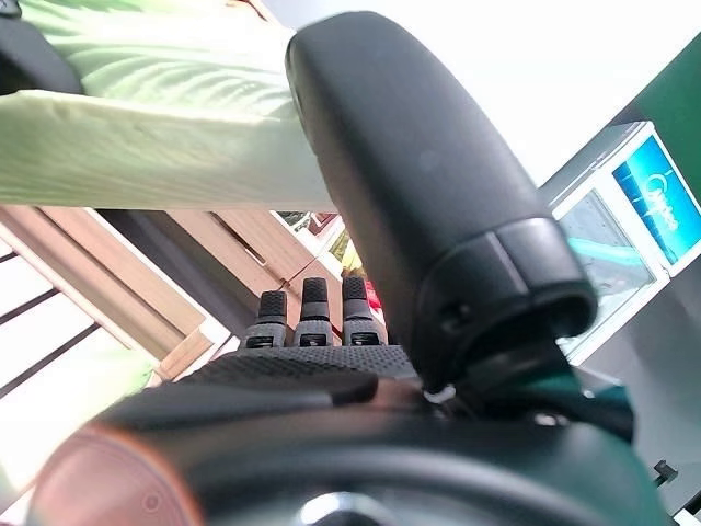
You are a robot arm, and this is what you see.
distance from camera to point (19, 42)?

116 mm

Give me the depth of point (346, 252).

554 mm

which one is more distant point (317, 271) or point (47, 82)

Point (317, 271)

